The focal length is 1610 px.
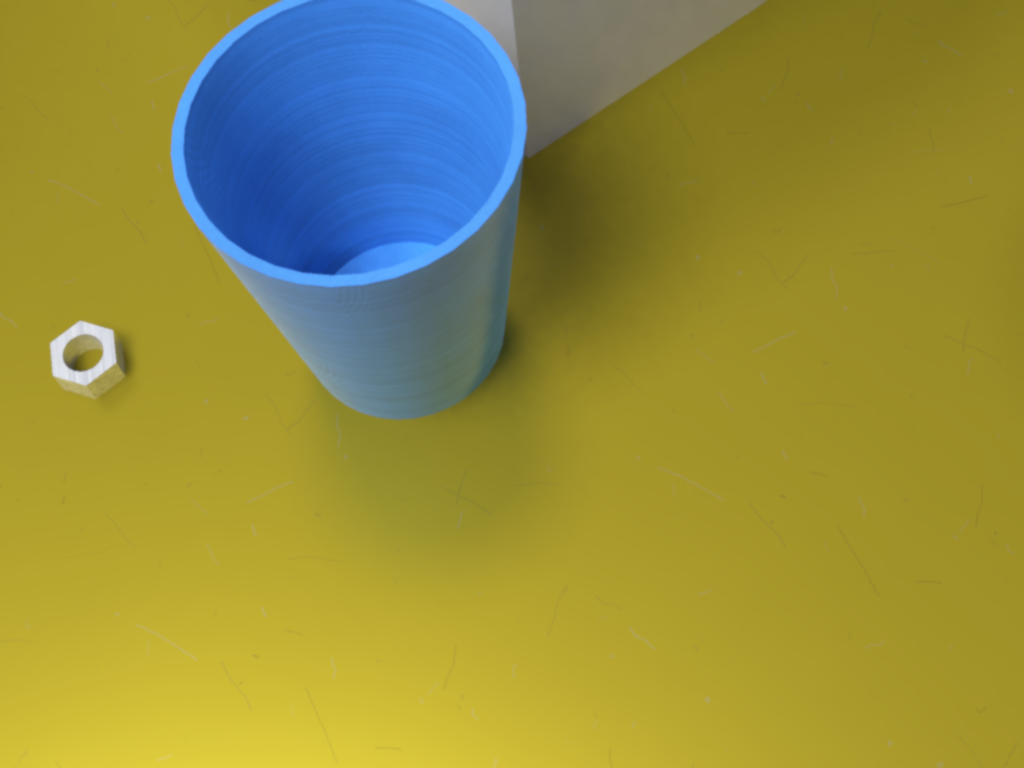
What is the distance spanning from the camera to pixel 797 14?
0.531 m

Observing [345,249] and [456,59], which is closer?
[456,59]

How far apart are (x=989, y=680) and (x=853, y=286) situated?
0.124 m

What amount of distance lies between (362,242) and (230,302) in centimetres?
4.6

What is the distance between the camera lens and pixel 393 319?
1.313 feet

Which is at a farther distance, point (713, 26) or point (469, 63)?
point (713, 26)

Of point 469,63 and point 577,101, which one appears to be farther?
point 577,101

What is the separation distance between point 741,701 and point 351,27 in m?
0.208

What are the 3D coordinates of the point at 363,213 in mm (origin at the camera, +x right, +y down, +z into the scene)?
(-45, -51, 485)

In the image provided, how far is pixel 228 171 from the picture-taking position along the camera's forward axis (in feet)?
1.391

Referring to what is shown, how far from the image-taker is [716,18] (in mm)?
522

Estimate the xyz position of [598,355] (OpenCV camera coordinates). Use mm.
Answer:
(26, -9, 484)

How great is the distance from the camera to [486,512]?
466 millimetres

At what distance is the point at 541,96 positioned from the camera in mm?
491

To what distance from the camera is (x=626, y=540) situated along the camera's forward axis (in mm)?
459

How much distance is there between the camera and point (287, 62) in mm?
424

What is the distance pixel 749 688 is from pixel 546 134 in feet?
0.607

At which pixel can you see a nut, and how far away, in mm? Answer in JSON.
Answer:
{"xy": [78, 345], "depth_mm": 492}
